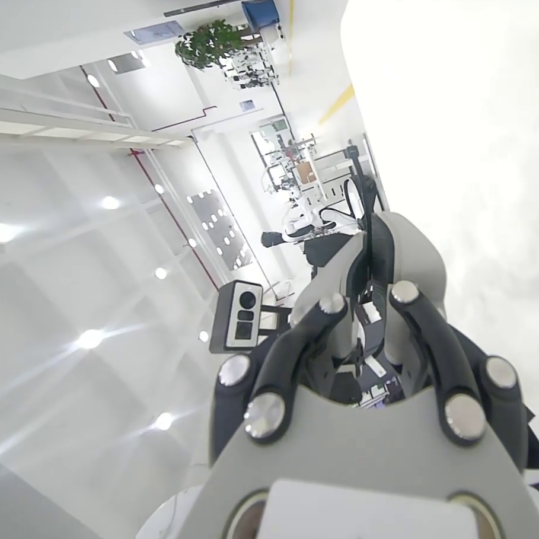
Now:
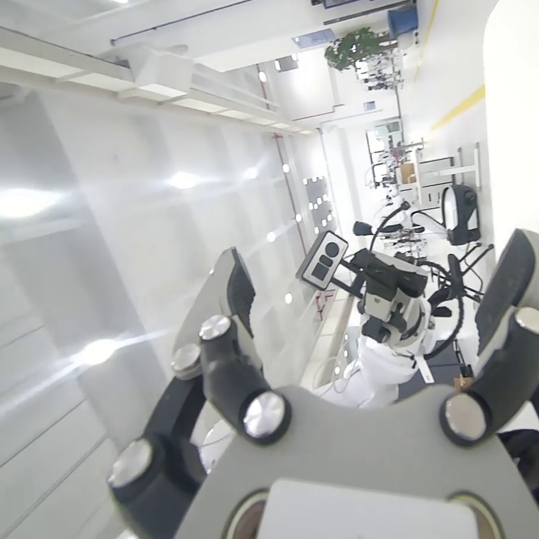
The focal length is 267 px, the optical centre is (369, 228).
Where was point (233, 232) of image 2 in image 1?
[104, 280]
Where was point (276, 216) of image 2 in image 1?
[161, 247]
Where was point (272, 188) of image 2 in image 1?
[146, 215]
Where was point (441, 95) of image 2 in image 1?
[320, 90]
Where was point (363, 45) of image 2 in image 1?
[222, 39]
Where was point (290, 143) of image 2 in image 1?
[157, 159]
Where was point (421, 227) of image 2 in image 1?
[332, 222]
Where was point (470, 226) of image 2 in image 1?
[376, 211]
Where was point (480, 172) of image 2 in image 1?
[372, 160]
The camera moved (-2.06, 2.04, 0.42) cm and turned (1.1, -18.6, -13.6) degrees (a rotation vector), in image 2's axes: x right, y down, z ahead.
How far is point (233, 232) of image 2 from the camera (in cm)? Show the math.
Match in image 1: (104, 280)
Lens distortion: small
Without the rotation = (104, 280) rotated by (-1.1, 18.6, 13.6) degrees = (233, 232)
Shift in x = 233 - 233 = 0 px, too small to triangulate
Estimated depth ≈ 529.9 cm
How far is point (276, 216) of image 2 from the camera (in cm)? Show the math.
Match in image 1: (161, 247)
Lens distortion: small
Without the rotation = (161, 247) rotated by (-1.1, 18.6, 13.6) degrees = (275, 216)
Shift in x = 275 - 276 = -1 px, too small to triangulate
Estimated depth ≈ 649.9 cm
